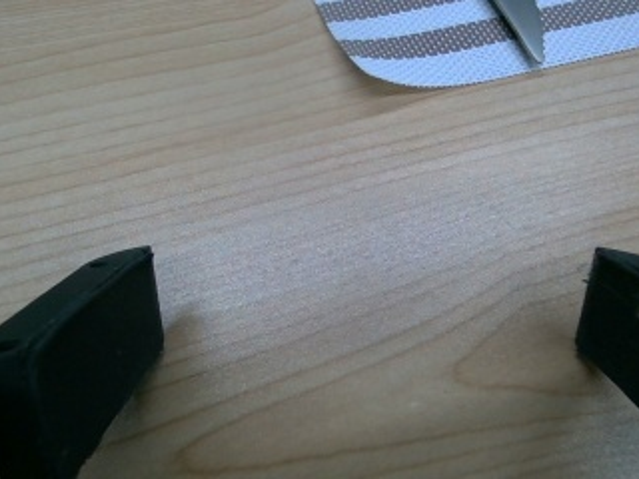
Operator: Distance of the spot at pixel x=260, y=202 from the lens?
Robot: ~11.4 centimeters.
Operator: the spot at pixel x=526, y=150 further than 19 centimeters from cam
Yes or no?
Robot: No.
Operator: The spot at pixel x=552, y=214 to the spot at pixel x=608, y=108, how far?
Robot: ~4.5 centimeters.
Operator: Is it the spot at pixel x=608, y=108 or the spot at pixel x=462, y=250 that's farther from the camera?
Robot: The spot at pixel x=608, y=108.
